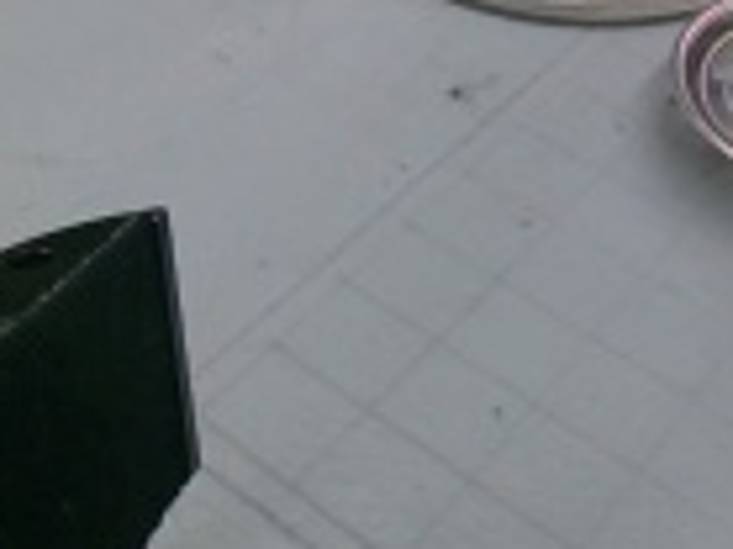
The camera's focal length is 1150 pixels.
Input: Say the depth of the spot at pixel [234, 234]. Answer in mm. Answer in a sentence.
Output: That's 247 mm.
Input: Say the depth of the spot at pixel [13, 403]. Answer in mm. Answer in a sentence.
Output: That's 78 mm.
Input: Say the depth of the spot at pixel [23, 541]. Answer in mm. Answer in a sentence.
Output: That's 79 mm.
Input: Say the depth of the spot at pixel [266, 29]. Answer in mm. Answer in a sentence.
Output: That's 290 mm.
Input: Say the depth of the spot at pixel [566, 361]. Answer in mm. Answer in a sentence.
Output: That's 221 mm.
